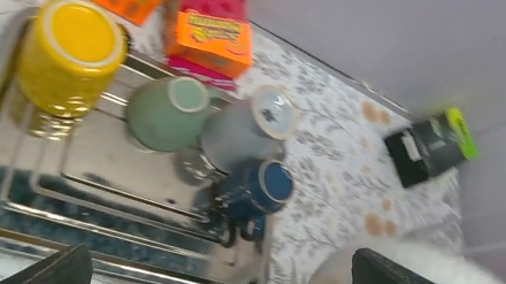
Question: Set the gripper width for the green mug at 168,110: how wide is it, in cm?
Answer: About 9.1 cm.

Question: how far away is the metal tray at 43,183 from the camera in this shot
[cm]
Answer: About 43.9 cm.

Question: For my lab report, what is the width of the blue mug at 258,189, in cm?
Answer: About 8.9 cm.

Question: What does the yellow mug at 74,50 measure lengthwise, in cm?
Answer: About 11.5 cm.

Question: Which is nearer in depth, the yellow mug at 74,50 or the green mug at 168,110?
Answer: The yellow mug.

